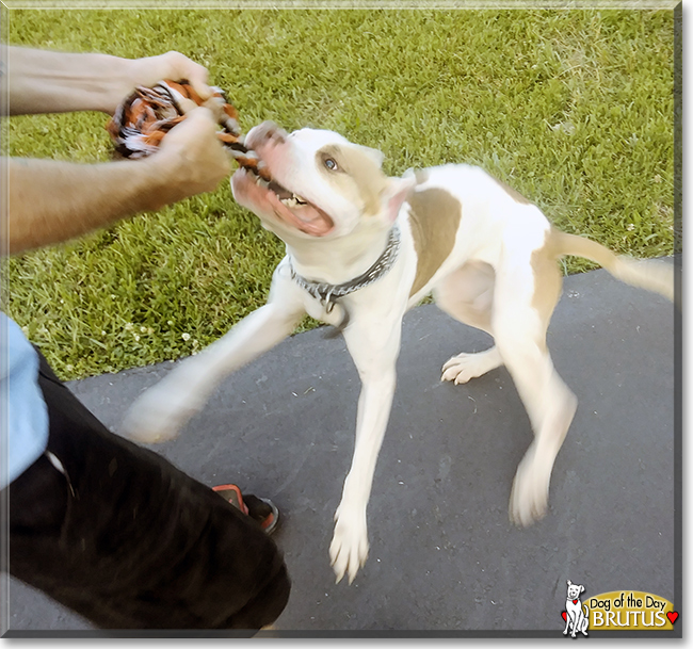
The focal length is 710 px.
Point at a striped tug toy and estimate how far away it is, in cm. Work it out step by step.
Pixel: (167, 113)
Endpoints: (116, 109), (285, 190)
Apparent size = √((285 − 116)² + (190 − 109)²) = 187 px
Physical size ≈ 22.7 cm
Depth = focal length × physical size ÷ apparent size = 710 × 22.7 ÷ 187 = 86.2 cm
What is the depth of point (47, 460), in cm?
82.4
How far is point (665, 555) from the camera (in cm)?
128.0
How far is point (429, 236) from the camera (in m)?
1.114
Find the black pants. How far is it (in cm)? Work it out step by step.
Pixel: (135, 534)
Endpoints: (27, 470), (276, 617)
Apparent size = √((276 − 27)² + (617 − 470)²) = 289 px
Physical size ≈ 37.3 cm
Depth = focal length × physical size ÷ apparent size = 710 × 37.3 ÷ 289 = 91.6 cm
